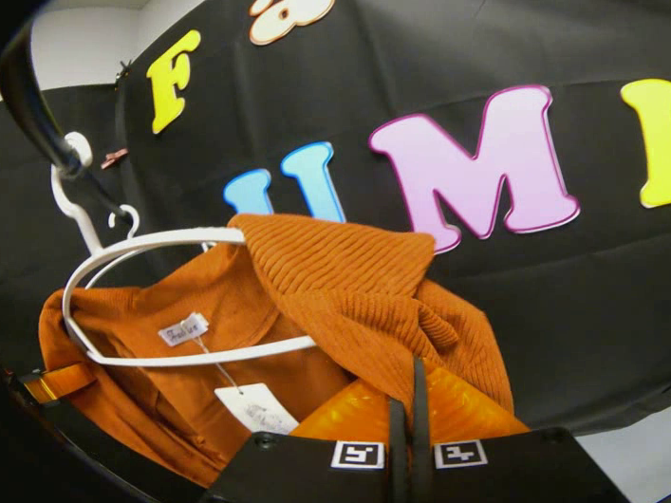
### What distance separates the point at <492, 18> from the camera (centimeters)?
35.6

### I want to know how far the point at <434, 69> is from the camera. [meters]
0.451

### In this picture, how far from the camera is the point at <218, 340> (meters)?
0.185

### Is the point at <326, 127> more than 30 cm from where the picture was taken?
Yes.

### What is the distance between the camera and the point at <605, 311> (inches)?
18.8

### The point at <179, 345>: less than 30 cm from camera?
Yes.

